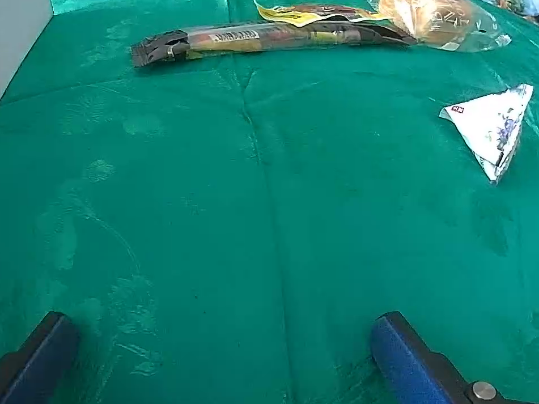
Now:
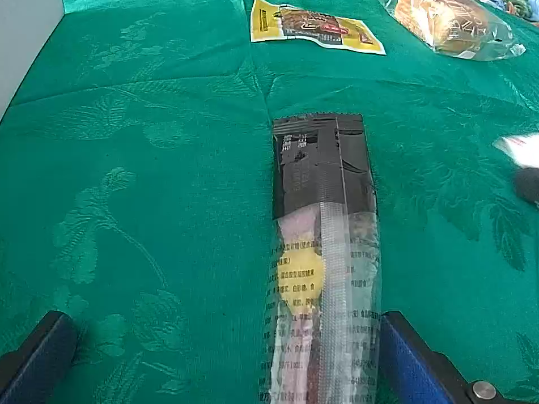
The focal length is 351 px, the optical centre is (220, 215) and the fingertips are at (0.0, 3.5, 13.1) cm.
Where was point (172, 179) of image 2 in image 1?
[149, 170]
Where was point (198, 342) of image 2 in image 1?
[171, 325]
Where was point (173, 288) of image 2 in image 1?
[147, 273]
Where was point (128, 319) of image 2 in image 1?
[104, 302]
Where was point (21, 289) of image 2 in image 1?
[4, 277]
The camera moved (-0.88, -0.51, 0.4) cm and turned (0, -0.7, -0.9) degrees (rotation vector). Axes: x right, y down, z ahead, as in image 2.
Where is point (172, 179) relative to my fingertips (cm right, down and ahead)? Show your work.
Match in image 1: (149, 170)
Lens distortion: small
With the camera's turn undone = (149, 170) rotated by (0, 0.7, 0.9) degrees = (154, 169)
Disparity in x = 154 - 172 = -18 px
Pixels from centre = 154 - 220 = -66 px
Depth = (focal length * move right - pixels from centre * move ahead) / disparity = (351 * (-0.88) - (-66) * 0.4) / (-18) = (-308.88 - (-26.4)) / (-18) = -282.48 / (-18) = 15.7 cm
Right of the camera = (x - centre x) * depth / focal length = (172 - 220) * 15.7 / 351 = -2.1 cm
Down from the camera = (y - centre y) * depth / focal length = (179 - 215) * 15.7 / 351 = -1.6 cm
From the fingertips = (right, down, depth) - fingertips = (-2.1, -1.6, 15.7) - (0.0, 3.5, 13.1) = (-2.1, -5.1, 2.6) cm
Between the fingers? no
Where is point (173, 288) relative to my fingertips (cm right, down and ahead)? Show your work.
Match in image 1: (147, 273)
Lens distortion: too large to triangulate
Estimated depth ~ 12.2 cm
Right of the camera = (x - centre x) * depth / focal length = (173 - 220) * 12.2 / 351 = -1.6 cm
Down from the camera = (y - centre y) * depth / focal length = (288 - 215) * 12.2 / 351 = 2.5 cm
From the fingertips = (right, down, depth) - fingertips = (-1.6, 2.5, 12.2) - (0.0, 3.5, 13.1) = (-1.6, -1.0, -0.9) cm
Between the fingers? maybe
